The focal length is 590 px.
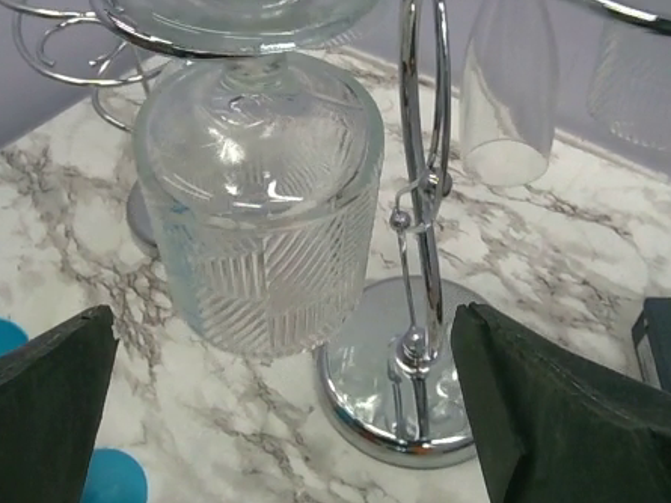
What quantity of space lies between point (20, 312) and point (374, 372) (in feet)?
1.019

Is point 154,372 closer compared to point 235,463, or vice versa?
point 235,463

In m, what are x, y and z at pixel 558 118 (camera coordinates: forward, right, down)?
(0.592, 0.221, -0.133)

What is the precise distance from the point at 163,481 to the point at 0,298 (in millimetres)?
240

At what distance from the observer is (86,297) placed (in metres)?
0.502

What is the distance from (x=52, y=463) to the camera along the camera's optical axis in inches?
4.31

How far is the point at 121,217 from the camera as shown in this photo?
561 millimetres

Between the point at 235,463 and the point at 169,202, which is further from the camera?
the point at 235,463

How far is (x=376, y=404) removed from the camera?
0.404m

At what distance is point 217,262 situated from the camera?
0.159 meters

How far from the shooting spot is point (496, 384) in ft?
0.410

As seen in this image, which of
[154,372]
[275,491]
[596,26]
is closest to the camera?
[275,491]

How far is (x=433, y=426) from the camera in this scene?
0.392m

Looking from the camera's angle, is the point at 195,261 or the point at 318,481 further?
the point at 318,481

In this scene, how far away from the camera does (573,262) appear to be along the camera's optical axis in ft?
1.600

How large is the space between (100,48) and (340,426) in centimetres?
58.5

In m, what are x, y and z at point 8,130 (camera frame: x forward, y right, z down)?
(0.691, -0.395, -0.146)

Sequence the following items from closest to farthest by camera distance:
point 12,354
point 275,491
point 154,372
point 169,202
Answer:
point 12,354 → point 169,202 → point 275,491 → point 154,372

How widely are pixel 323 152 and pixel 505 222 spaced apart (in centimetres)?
39.3

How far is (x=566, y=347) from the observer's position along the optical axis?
1.444 feet

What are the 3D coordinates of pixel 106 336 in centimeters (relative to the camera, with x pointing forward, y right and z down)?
(13.8, -5.5, 2.0)

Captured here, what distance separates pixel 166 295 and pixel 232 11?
40.3 centimetres

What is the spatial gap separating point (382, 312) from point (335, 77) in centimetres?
31.0
